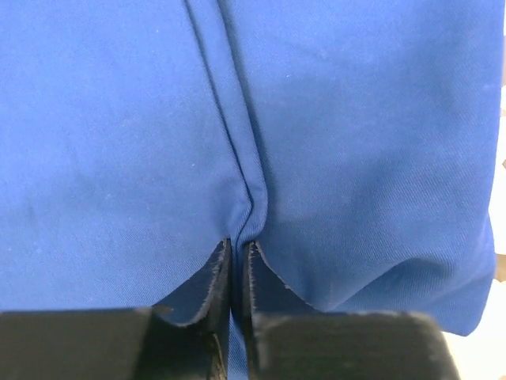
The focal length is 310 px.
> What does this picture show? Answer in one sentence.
It shows a close-up of a dark two-jawed gripper holding a fold in a piece of blue cloth.
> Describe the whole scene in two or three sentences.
A piece of blue fabric fills most of the view, with a raised fold running down its middle to a dark gripper at the bottom. The two gripper jaws are close together around the fold. A pale, bright surface shows along the right edge.
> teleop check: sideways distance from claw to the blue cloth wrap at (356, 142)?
Right by 0.046 m.
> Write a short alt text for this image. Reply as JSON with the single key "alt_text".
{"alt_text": "Dark gripper jaws pinching a fold of blue fabric"}
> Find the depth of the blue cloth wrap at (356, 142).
Approximately 0.119 m.
